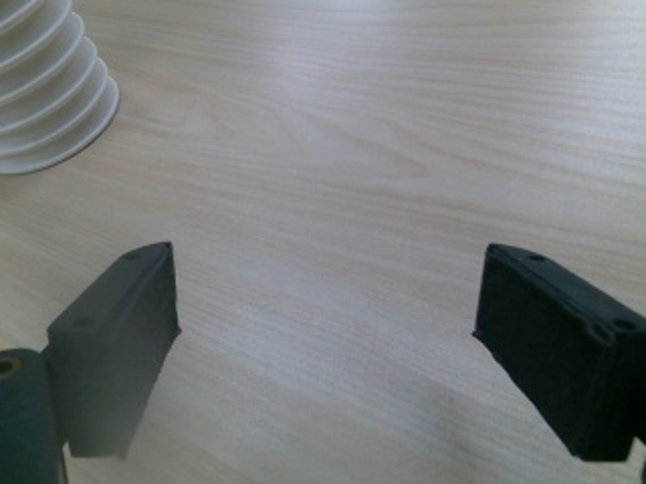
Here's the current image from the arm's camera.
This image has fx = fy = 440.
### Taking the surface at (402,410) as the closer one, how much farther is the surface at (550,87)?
7.7 cm

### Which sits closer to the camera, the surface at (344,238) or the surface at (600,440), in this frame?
the surface at (600,440)

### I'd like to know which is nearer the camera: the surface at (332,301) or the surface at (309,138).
the surface at (332,301)

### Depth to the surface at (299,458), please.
12.8 cm

